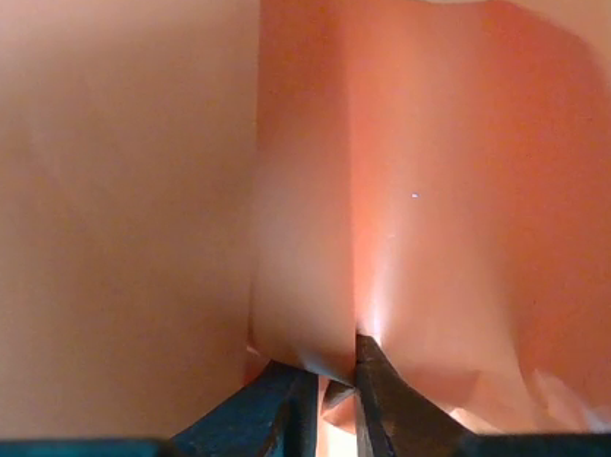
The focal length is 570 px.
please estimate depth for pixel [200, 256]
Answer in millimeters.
129 millimeters
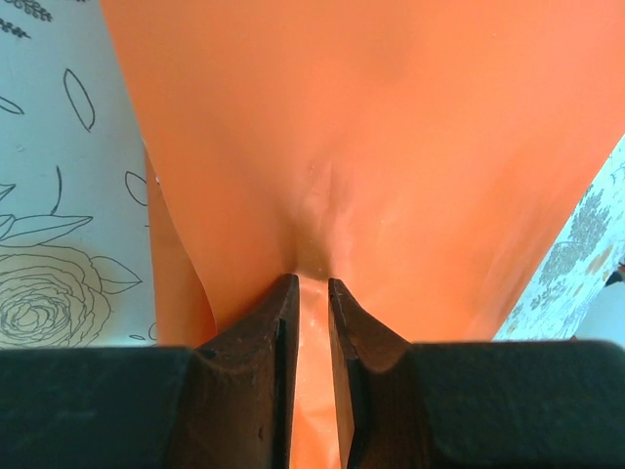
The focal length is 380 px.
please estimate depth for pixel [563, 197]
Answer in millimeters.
285 millimeters
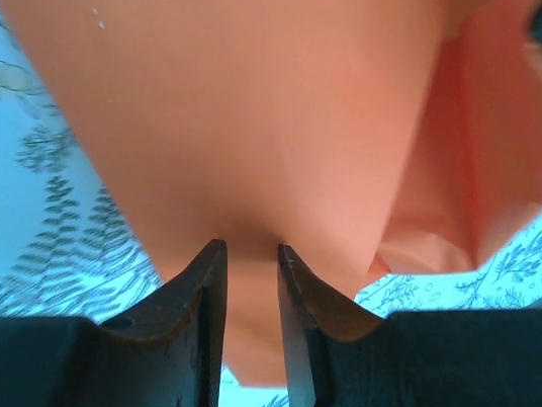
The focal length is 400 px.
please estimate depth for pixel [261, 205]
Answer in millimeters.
177 millimeters
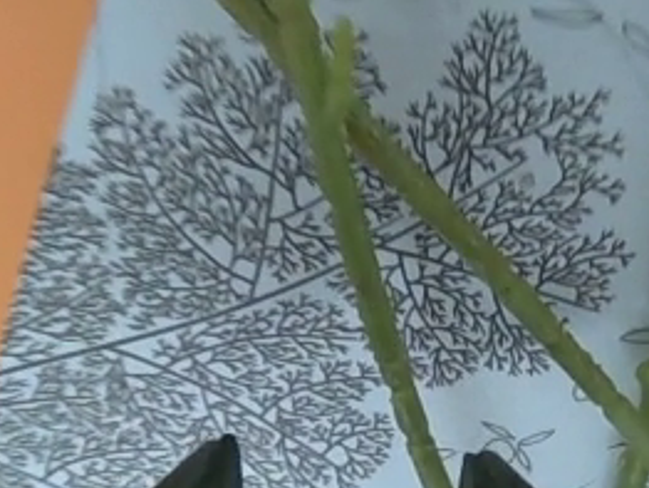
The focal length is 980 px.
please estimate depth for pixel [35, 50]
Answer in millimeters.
151 millimeters
